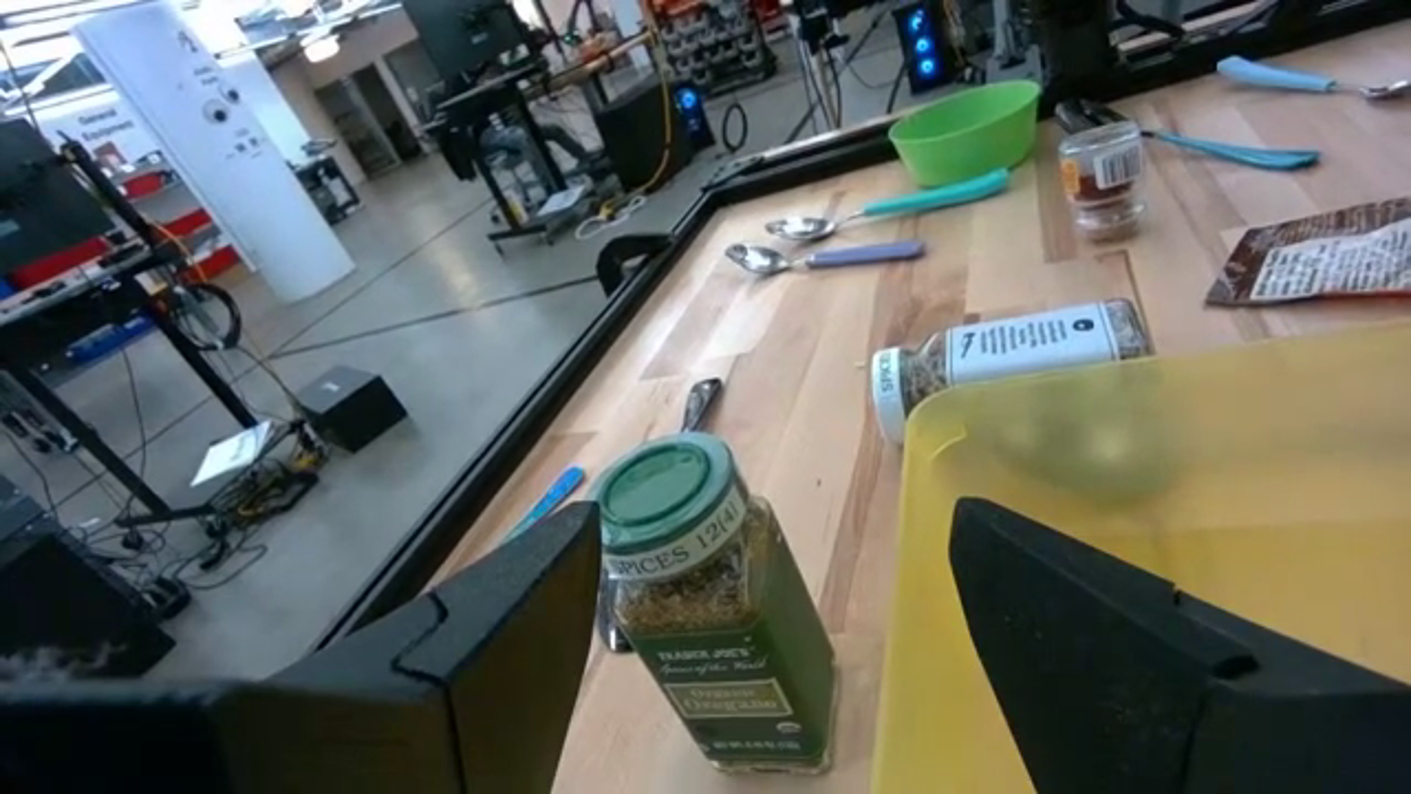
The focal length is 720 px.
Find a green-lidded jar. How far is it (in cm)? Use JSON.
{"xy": [713, 605], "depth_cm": 19.3}
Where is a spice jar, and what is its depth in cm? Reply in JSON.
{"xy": [1099, 153], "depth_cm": 39.3}
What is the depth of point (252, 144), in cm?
474.1
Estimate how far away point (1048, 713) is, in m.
0.081
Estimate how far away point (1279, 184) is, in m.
0.399
